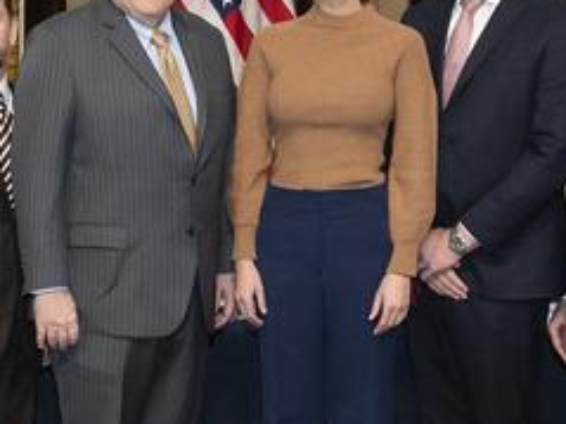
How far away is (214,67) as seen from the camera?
265 centimetres

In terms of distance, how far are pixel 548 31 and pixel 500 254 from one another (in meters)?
0.49

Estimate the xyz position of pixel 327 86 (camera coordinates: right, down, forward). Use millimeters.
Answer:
(93, -263, 2611)

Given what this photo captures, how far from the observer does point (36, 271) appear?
247 centimetres

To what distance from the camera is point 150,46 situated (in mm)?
2584

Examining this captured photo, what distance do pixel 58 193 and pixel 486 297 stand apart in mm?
970

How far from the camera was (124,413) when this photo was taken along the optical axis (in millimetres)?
2560

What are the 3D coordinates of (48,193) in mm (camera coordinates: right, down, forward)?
(-467, -37, 2447)

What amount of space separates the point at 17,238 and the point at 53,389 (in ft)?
2.12

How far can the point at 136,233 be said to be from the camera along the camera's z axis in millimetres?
2513

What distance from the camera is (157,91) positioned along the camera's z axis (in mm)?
2506

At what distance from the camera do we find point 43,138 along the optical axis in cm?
245

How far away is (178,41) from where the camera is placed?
8.61ft

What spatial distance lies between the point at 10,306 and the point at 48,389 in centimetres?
59

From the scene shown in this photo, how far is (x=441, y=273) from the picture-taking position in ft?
9.12

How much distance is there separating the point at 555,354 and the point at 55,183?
4.26ft

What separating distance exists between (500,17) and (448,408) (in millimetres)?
883

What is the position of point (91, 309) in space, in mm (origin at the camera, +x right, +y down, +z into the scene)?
(-392, 199, 2519)
